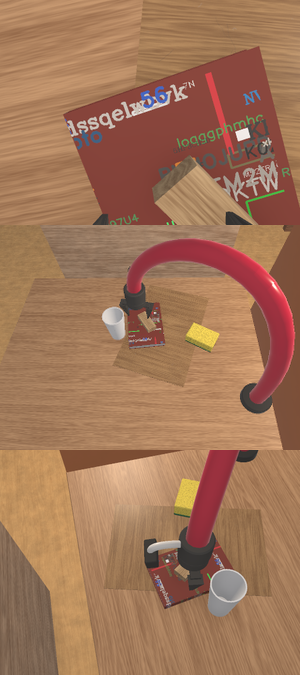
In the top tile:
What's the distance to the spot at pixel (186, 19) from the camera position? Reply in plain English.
That's 155 mm.

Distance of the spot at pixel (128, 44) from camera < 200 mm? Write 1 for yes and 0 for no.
1

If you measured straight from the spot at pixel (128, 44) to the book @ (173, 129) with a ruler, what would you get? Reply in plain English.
It comes to 65 mm.

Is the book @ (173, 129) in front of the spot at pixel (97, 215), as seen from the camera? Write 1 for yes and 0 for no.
1

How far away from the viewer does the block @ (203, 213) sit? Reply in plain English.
About 139 mm from the camera.

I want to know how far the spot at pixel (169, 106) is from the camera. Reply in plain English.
I'd say 146 mm.

